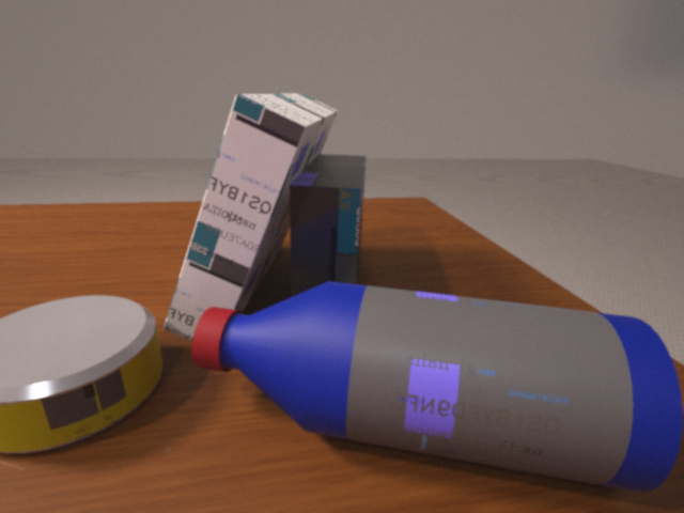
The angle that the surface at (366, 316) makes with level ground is 23 deg.
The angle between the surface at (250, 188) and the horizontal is 90 deg.
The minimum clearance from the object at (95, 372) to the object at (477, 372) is 2.8 centimetres.
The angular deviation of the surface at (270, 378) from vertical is 5 deg.
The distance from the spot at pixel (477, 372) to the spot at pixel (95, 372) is 15.8 centimetres.
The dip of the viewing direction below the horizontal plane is 23 deg.
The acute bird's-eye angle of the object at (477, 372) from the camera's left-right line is 11 deg.
